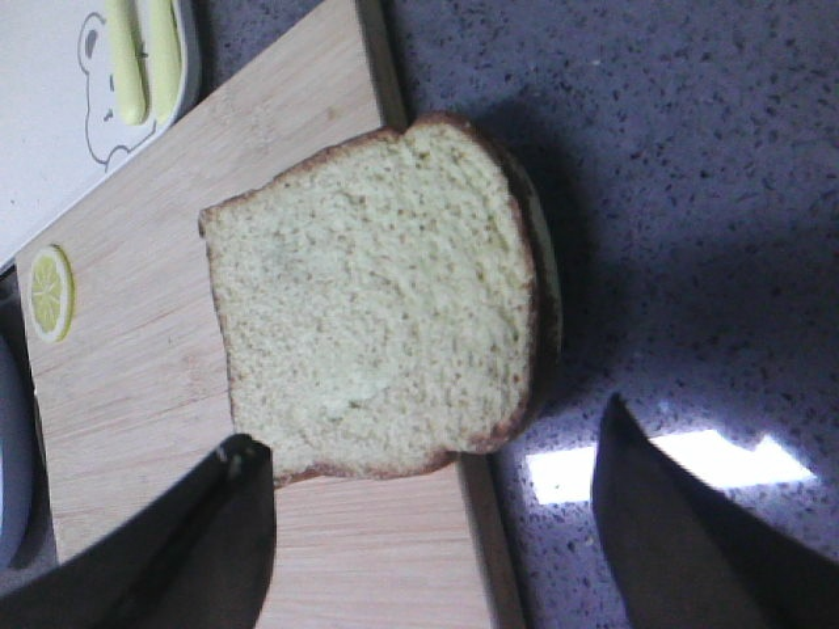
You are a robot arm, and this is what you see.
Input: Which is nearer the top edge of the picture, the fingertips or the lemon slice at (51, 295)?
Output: The lemon slice at (51, 295) is closer to the top edge than the fingertips.
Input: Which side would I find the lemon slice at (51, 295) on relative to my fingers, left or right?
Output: Relative to my fingers, the lemon slice at (51, 295) is on my left.
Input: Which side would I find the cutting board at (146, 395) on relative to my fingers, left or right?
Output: Relative to my fingers, the cutting board at (146, 395) is on my left.
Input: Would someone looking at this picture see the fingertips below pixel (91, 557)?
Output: No.
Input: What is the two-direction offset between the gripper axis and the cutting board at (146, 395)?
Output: To line the gripper up with the cutting board at (146, 395) in its own frame, it should move 14.3 centimeters to the left and 9.2 centimeters down.
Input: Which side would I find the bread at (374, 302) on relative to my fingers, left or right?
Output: Relative to my fingers, the bread at (374, 302) is on my left.
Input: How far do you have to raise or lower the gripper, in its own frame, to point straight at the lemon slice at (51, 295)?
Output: The up/down offset of the lemon slice at (51, 295) from the tool axis, in the gripper frame, is 6.4 centimeters down.
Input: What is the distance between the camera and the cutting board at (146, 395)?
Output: The cutting board at (146, 395) is at a depth of 33.3 centimeters.
